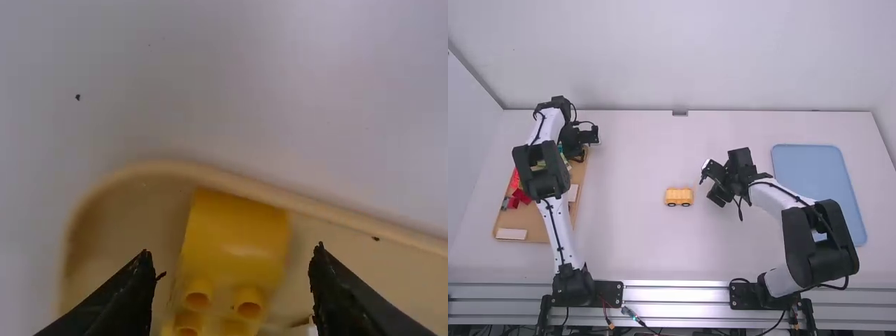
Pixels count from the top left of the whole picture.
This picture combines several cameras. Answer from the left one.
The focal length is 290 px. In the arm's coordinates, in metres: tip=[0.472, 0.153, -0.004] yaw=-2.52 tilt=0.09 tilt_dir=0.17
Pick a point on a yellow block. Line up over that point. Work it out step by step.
Yellow block: pixel (236, 237)
Where the gripper would land: (227, 267)
Offset right in the picture ~ 0.003 m
Offset up in the picture ~ 0.018 m
Picture right, in the arm's axes = (cos(yaw), sin(yaw)) = (cos(-2.52), sin(-2.52)) = (-0.813, -0.582)
Picture up, in the arm's axes = (-sin(yaw), cos(yaw)) = (0.582, -0.813)
Move = offset right * picture right + offset up * picture up = 0.003 * (-0.813, -0.582) + 0.018 * (0.582, -0.813) = (0.008, -0.016) m
Target = tip + move = (0.472, 0.153) + (0.008, -0.016) = (0.480, 0.137) m
Distance to move = sqrt(0.008**2 + (-0.016)**2) = 0.018 m
Lined up before moving (within 0.02 m)? 0.018 < 0.02, so yes
